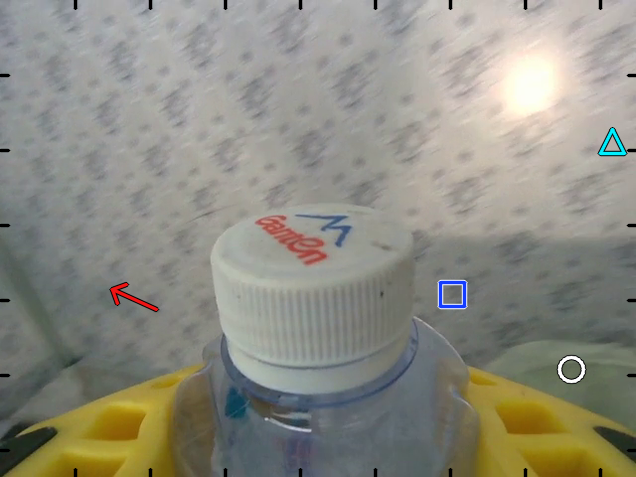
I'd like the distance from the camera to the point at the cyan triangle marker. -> ~14.4 inches
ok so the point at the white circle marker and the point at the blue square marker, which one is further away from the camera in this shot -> The point at the blue square marker
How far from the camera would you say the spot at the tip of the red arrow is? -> ~28.2 inches
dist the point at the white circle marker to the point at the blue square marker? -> ~7.8 inches
